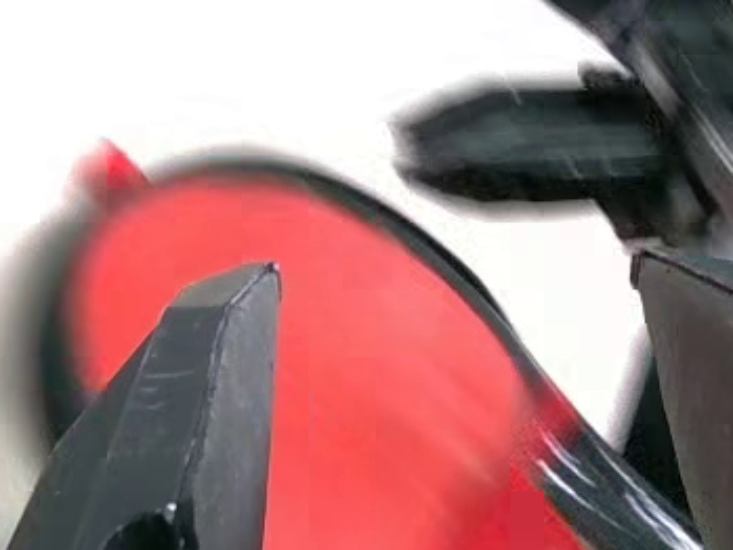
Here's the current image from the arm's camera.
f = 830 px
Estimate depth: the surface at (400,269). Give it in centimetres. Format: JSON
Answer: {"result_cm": 31.6}
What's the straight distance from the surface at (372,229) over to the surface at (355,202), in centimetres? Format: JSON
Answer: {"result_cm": 1.3}
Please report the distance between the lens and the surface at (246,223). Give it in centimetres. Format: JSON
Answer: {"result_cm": 29.2}
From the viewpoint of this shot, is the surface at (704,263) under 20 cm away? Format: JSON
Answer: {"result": true}
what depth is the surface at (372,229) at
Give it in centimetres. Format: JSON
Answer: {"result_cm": 32.2}
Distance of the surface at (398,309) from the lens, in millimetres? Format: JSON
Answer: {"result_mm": 303}
